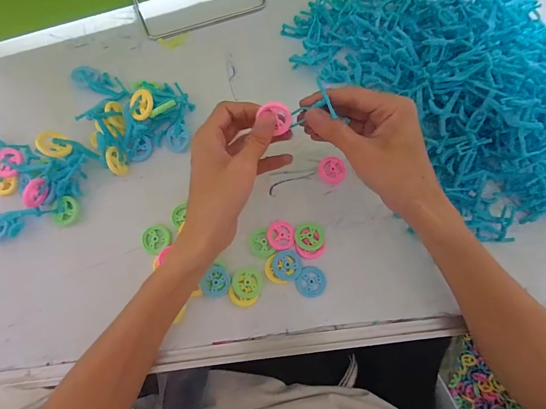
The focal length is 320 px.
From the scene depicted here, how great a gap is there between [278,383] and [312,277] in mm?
163

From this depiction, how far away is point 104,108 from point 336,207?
10.39 inches

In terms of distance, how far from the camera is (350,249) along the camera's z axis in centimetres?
34.8

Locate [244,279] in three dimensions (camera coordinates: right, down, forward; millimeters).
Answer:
(-29, 74, 313)

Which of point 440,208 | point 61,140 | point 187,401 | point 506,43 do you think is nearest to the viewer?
point 440,208

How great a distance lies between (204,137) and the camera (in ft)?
0.839

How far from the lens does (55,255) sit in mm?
329

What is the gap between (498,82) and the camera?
0.308 metres

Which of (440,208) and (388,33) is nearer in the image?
(440,208)

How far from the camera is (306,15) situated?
0.384 metres

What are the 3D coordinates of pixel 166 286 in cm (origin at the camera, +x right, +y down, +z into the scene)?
(-8.2, 6.3, 23.9)

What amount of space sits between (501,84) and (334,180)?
172mm

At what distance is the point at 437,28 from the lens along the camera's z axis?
366 mm

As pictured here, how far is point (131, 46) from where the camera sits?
36.6 centimetres

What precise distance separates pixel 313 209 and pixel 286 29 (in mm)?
215

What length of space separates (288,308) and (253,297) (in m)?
0.051

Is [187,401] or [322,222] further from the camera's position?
[187,401]

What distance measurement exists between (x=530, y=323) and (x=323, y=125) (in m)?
0.233

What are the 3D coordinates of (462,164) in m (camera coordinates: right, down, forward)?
(0.187, -0.040, 0.328)

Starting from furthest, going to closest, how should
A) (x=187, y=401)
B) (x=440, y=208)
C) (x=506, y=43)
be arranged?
(x=187, y=401), (x=506, y=43), (x=440, y=208)

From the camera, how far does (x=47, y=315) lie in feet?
1.031

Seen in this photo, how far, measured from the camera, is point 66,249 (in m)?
0.337

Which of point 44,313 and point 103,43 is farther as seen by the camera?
point 103,43
